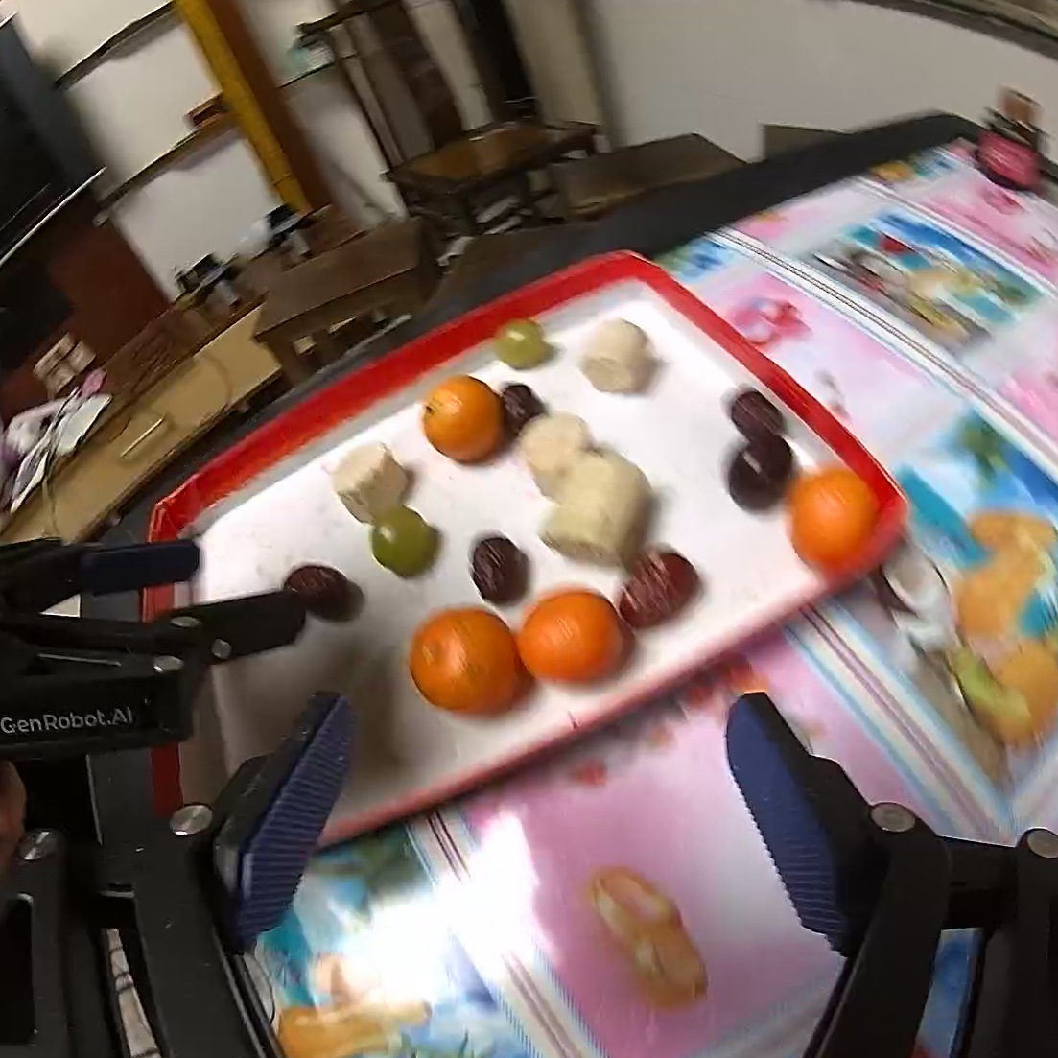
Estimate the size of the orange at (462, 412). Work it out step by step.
Physical span ≈ 3.7 cm
Endpoints: (462, 376), (462, 461)
Span in the image = 461 − 376 = 85 px
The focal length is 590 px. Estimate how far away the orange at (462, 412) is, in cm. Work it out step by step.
Distance = focal length × physical span / span in the image = 590 × 3.7 / 85 = 25.7 cm
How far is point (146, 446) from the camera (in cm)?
146.9
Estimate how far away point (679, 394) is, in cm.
25.9
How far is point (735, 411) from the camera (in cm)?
23.2
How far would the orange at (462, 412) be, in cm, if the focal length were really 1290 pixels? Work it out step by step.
Distance = focal length × physical span / span in the image = 1290 × 3.7 / 85 = 56.2 cm
